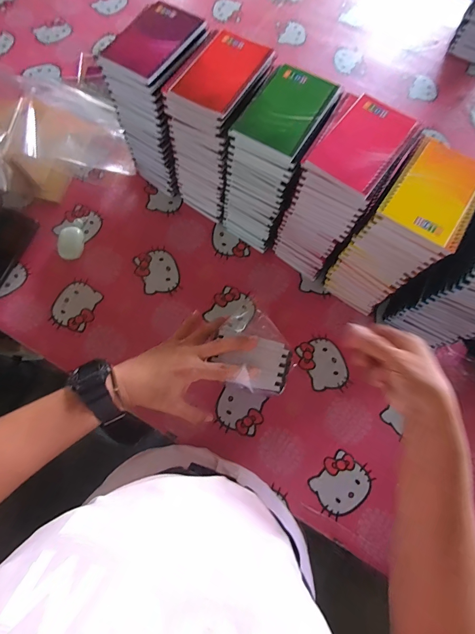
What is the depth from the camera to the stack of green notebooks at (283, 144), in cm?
48.4
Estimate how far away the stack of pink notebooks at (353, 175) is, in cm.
47.0
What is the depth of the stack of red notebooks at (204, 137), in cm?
50.1
